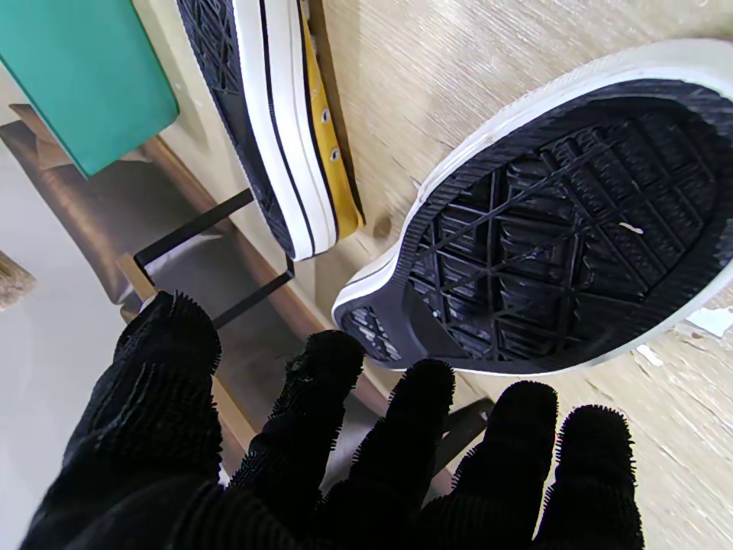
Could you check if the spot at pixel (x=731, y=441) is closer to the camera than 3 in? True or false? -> false
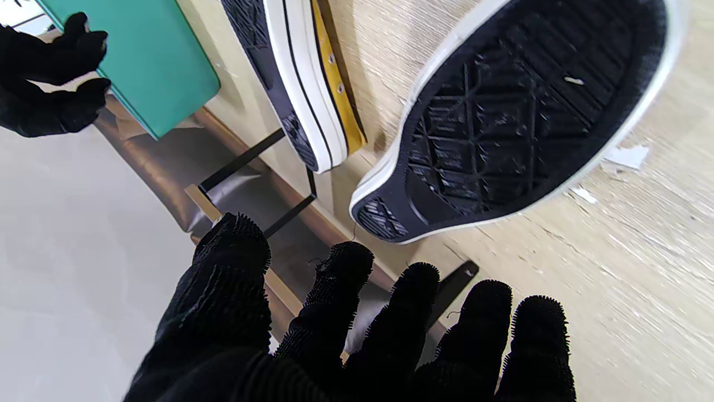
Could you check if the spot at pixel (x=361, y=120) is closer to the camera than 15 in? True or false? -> true
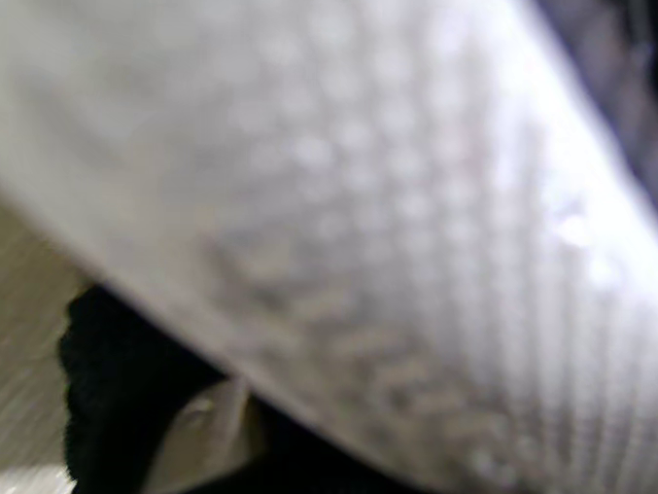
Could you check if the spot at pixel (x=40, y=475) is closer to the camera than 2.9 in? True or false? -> false
